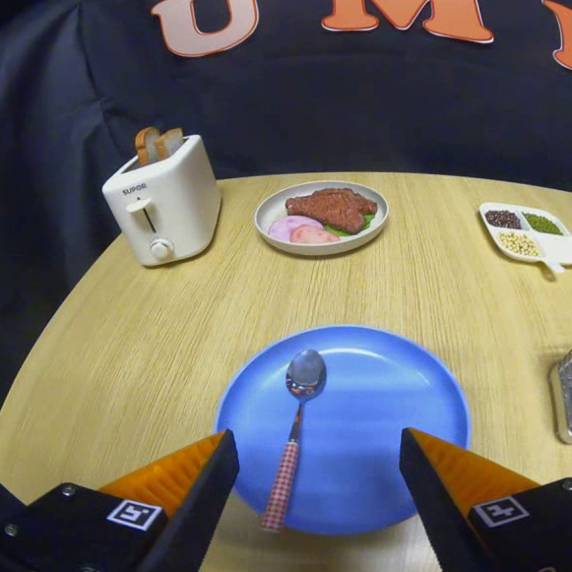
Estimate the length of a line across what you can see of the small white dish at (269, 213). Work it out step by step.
Physical size ≈ 20.3 cm
Edge pixels: (254, 218), (387, 218)
Apparent size = 387 - 254 = 133 px
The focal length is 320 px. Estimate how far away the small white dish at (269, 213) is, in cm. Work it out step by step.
Distance from the camera = focal length × physical size / apparent size = 320 × 20.3 / 133 = 48.8 cm
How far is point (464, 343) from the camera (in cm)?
29.8
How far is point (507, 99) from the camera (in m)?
0.452
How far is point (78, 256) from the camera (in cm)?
75.2
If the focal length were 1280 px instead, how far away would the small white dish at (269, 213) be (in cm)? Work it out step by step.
Distance from the camera = focal length × physical size / apparent size = 1280 × 20.3 / 133 = 195.4 cm
